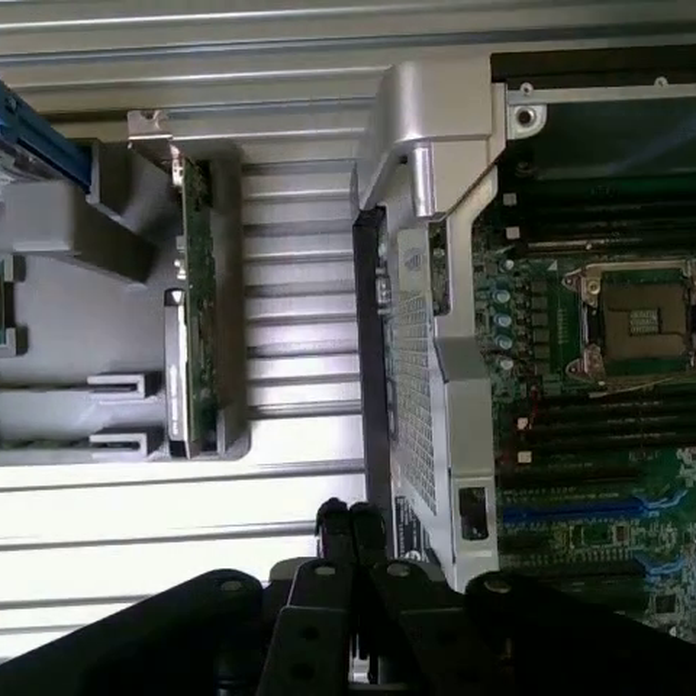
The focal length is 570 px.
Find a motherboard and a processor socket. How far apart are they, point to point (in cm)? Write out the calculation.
Motherboard: at (622, 289), depth ≈ 35.9 cm
Processor socket: at (645, 311), depth ≈ 36.0 cm
Offset across the image ≈ 2.0 cm
Depth offset = 36.0 - 35.9 = 0.1 cm
Distance = √(offset across the image² + depth offset²) = √(2.0² + 0.1²) = 2.0 cm
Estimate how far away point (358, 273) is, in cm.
36.1
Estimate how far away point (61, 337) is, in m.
0.36
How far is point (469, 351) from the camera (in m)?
0.22
